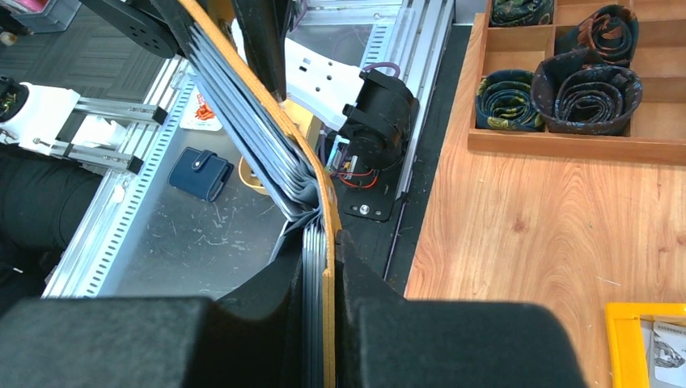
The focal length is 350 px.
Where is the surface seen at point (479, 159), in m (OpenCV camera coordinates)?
(0.190, -0.044, 0.473)

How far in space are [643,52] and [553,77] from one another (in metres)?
0.16

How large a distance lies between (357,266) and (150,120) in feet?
2.34

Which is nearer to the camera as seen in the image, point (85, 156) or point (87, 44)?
point (85, 156)

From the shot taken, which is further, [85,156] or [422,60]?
[85,156]

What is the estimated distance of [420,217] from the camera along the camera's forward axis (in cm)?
47.9

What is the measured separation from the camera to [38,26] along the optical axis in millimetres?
2723

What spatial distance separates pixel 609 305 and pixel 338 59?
0.52 meters

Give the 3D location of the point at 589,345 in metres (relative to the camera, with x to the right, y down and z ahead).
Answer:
(0.263, 0.162, 0.363)

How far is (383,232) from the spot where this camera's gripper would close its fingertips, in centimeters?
33.7

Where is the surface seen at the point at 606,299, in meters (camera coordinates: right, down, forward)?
(0.289, 0.117, 0.373)

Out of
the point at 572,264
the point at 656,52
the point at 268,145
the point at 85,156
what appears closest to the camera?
the point at 268,145

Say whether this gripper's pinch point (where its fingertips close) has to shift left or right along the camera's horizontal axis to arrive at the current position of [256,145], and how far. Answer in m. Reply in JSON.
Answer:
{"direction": "left", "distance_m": 0.025}

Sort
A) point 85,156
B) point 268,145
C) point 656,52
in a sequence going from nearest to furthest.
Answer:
1. point 268,145
2. point 656,52
3. point 85,156

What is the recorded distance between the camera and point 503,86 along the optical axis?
44.8cm

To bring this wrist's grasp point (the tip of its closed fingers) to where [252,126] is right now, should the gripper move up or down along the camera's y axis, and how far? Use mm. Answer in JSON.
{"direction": "up", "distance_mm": 43}

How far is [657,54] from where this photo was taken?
1.471 ft

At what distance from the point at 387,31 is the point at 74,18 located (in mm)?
3231

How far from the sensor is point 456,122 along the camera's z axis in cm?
50.3

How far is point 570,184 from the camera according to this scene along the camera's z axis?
1.398 ft

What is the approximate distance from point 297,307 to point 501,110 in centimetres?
45.4

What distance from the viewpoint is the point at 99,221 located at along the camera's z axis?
648mm

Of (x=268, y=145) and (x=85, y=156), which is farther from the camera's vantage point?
(x=85, y=156)

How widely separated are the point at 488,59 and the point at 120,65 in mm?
2499

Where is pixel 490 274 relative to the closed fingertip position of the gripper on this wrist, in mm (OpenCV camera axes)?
(187, 80, 268)

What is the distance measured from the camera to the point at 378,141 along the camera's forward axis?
0.40m

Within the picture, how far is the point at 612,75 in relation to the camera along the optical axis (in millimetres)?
400
